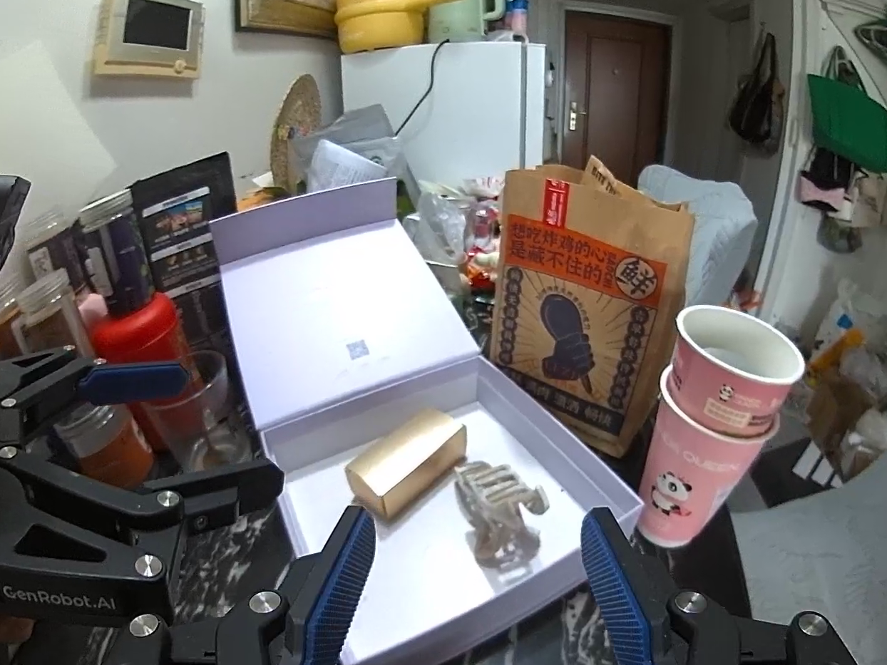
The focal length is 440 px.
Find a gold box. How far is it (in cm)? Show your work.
Location: (417, 453)
Edges: (388, 435), (430, 484)
Size in the image = √((430 - 388)² + (484 - 435)²) = 65 px
Actual size ≈ 5.3 cm
Depth = focal length × actual size / size in the image = 440 × 5.3 / 65 = 35.9 cm
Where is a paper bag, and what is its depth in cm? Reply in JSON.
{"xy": [592, 264], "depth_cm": 31.9}
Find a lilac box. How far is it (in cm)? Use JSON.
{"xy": [350, 338], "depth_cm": 40.2}
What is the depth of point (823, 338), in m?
1.527
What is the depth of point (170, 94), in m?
0.450
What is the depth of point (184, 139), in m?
0.524
